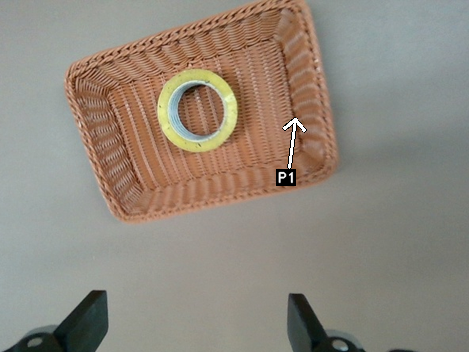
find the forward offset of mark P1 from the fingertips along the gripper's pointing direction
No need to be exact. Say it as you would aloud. Three hundred sixteen millimetres.
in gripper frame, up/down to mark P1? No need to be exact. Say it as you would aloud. Up by one hundred forty-eight millimetres.
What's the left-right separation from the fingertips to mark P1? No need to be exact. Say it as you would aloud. Right by one hundred twenty-seven millimetres.
